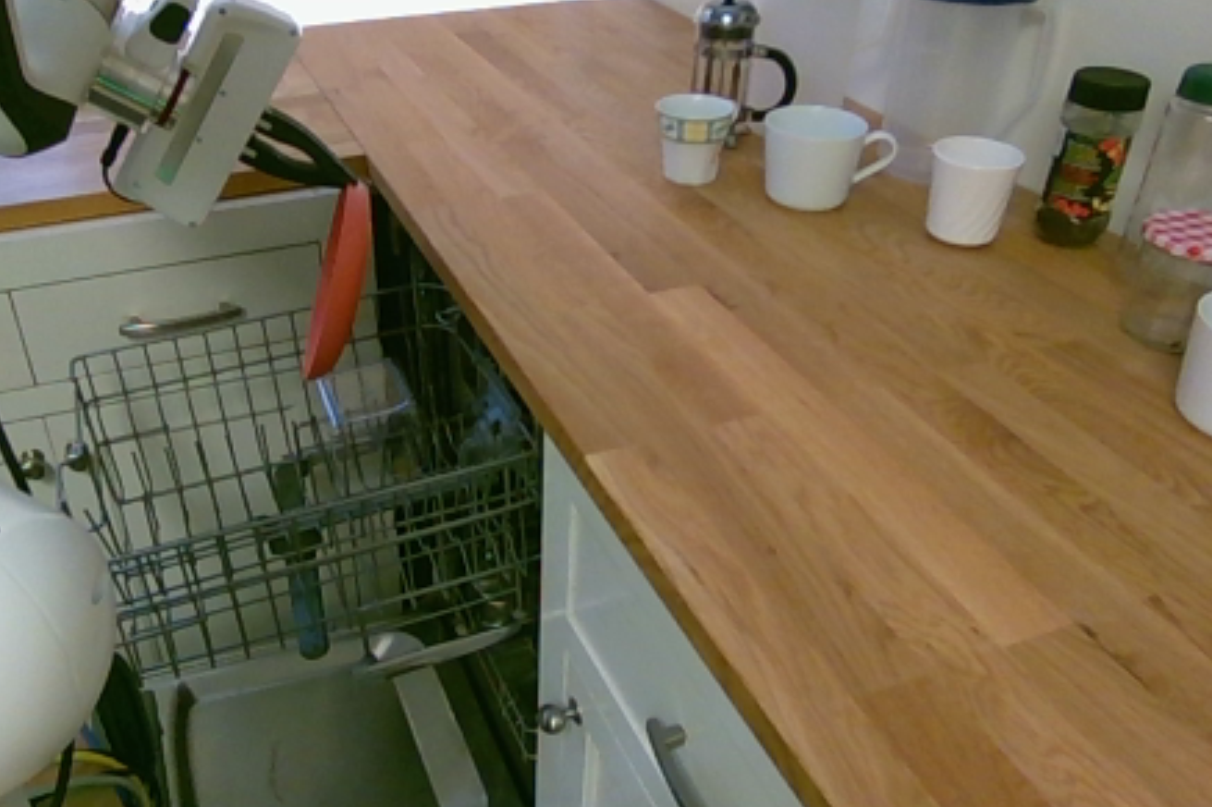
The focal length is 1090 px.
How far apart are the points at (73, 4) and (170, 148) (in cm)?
18.3
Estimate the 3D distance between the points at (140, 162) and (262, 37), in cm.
14.8
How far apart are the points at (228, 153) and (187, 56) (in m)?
0.090
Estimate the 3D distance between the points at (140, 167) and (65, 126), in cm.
16.0
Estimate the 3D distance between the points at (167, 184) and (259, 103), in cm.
10.5
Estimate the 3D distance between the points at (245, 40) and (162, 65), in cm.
6.9
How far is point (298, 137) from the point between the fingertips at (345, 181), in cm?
6.2
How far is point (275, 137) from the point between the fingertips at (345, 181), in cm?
7.5
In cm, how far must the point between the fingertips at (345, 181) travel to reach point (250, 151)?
8.7
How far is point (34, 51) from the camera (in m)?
0.718
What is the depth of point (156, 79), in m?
0.848
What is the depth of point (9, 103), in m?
0.699
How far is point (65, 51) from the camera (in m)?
0.733
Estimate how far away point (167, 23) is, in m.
0.836
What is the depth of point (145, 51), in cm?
83.8
